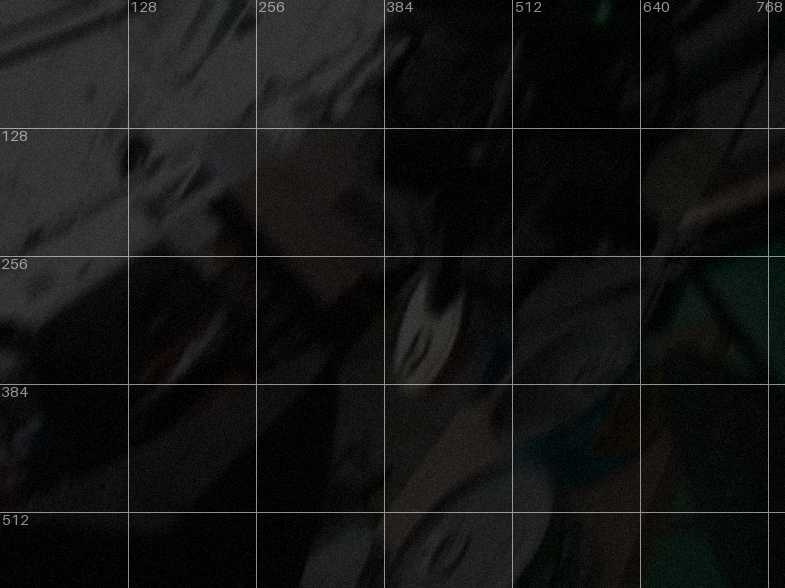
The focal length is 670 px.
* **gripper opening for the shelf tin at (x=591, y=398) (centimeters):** 7.5
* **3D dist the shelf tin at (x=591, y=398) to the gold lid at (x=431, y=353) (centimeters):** 12.1
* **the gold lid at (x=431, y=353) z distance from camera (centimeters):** 38.2
